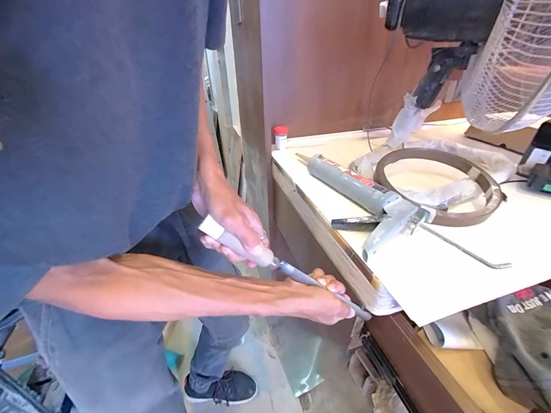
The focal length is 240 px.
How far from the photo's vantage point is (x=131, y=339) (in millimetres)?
368

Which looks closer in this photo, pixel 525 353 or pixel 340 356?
pixel 525 353

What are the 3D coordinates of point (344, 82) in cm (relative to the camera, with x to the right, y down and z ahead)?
(22.7, -40.8, 79.1)

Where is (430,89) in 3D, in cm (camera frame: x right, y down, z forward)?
(34.1, -25.7, 52.8)

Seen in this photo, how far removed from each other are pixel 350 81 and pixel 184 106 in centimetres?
71.7

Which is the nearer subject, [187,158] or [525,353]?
[187,158]

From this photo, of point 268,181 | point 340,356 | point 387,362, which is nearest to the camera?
point 387,362

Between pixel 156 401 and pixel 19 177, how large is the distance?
0.41 meters

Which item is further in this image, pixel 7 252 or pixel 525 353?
pixel 525 353

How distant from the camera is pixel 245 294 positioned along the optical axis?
31.4 cm

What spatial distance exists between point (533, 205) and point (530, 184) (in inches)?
1.91

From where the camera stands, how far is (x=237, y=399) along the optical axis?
0.85m

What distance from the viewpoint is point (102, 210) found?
19.8 cm

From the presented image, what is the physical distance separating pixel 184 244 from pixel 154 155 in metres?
0.25

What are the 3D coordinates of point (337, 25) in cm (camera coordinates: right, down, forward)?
(18.8, -55.0, 73.2)

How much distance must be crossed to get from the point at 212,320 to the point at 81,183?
52.1 centimetres

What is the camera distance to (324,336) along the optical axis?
3.352 ft

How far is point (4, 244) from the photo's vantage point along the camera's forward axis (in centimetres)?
15.8

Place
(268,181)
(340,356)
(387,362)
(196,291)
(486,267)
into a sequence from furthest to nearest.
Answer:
(340,356)
(268,181)
(387,362)
(486,267)
(196,291)

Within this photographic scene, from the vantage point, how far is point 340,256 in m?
0.42

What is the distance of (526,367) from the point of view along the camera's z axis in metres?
0.33

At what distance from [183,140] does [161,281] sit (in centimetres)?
16.5

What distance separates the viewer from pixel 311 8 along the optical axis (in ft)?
2.40
